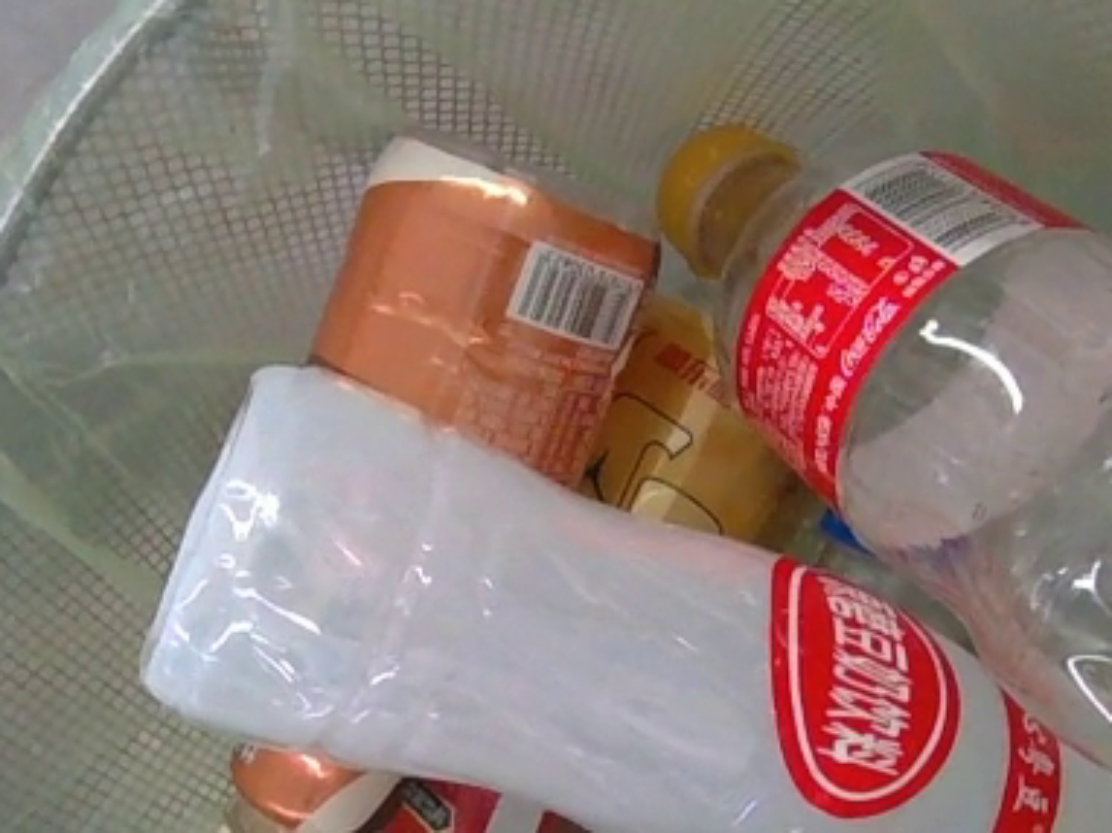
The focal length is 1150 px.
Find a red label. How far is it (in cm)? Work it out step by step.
Position in the image: (863, 683)
Opposite edges: (866, 592), (866, 816)
Size in pixels = 816 - 592 = 224 px
True size ≈ 3.6 cm
Distance from the camera = focal length * true size / size in pixels = 1150 * 3.6 / 224 = 18.5 cm
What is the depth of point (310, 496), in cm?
15.5
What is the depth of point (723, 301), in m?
0.215
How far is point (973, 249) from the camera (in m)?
0.180
